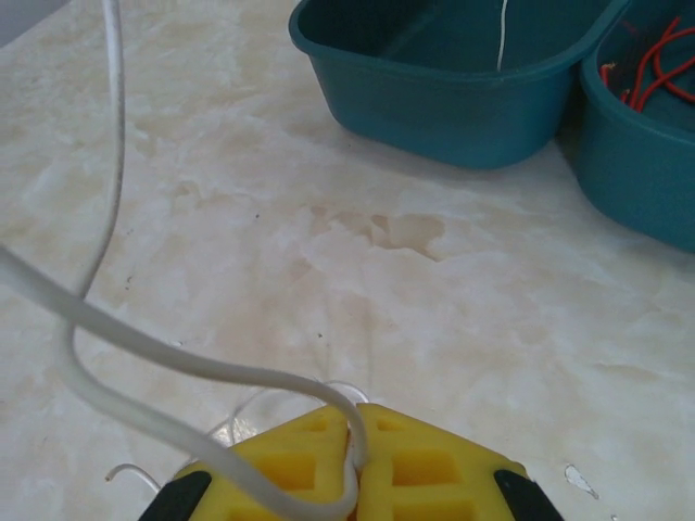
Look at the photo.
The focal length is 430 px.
Between the spot at (303, 422) and the spot at (662, 72), the greater distance from the camera belongs to the spot at (662, 72).
Of the spot at (380, 180) and the spot at (514, 92), the shallower in depth is the spot at (514, 92).
From where the picture was taken, the spot at (10, 199) is about 302 mm away.
The camera is separated from the spot at (395, 477) by 72 mm.
Along the camera's viewing axis, the spot at (546, 221) is 210 mm out.
Measured in 3D, the distance from the spot at (380, 180) to the spot at (514, 92) is 90 mm.
From the spot at (395, 477) to the spot at (10, 199) it is 349 mm.
